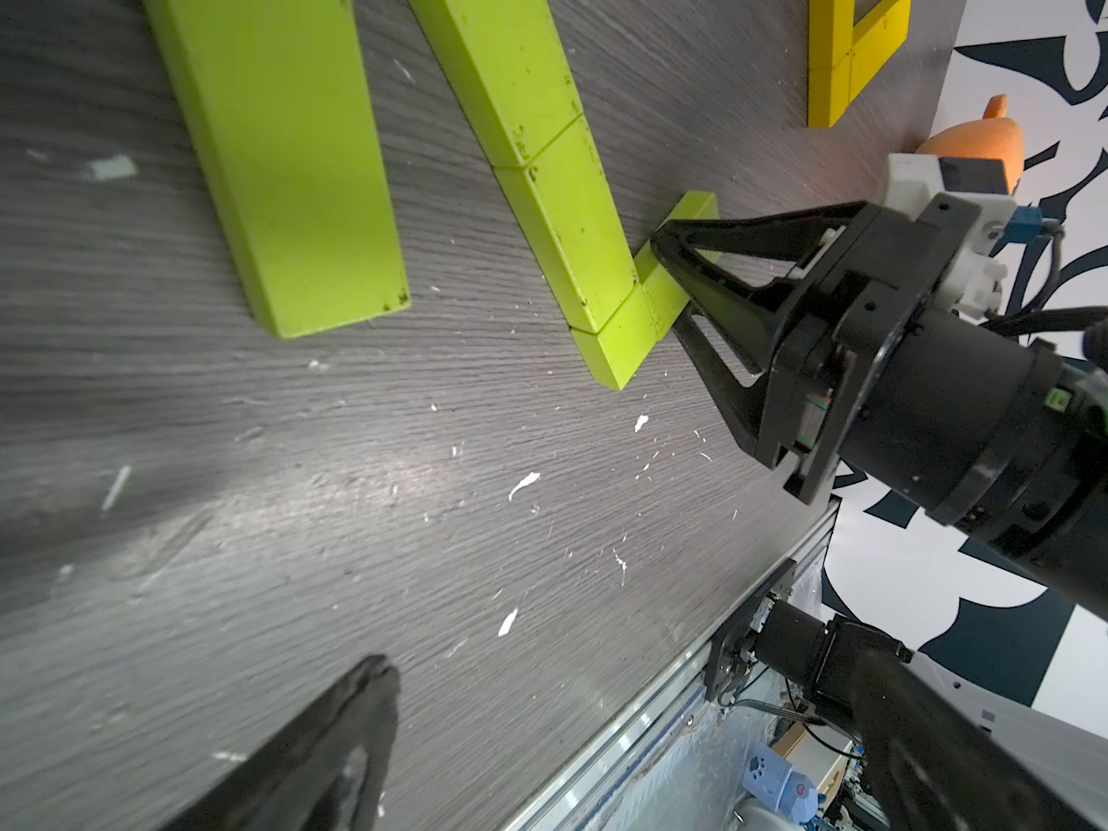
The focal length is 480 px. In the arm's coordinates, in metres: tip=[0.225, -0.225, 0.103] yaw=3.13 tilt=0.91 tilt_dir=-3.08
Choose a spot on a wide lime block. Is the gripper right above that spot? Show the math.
Wide lime block: at (292, 162)
Spot straight below the gripper: (387, 517)
Offset right in the image ≈ -0.009 m
Offset up in the image ≈ 0.089 m
Image right, in the arm's axes = (cos(yaw), sin(yaw)) = (cos(3.13), sin(3.13)) = (-1.000, 0.012)
Image up, in the arm's axes = (-sin(yaw), cos(yaw)) = (-0.012, -1.000)
Move = offset right × image right + offset up × image up = -0.009 × (-1.000, 0.012) + 0.089 × (-0.012, -1.000) = (0.008, -0.089) m
Target = tip + move = (0.225, -0.225) + (0.008, -0.089) = (0.233, -0.314) m
Distance to move = √(0.008² + (-0.089)²) = 0.089 m
Lined up (within 0.02 m)? 0.089 ≥ 0.02, so no
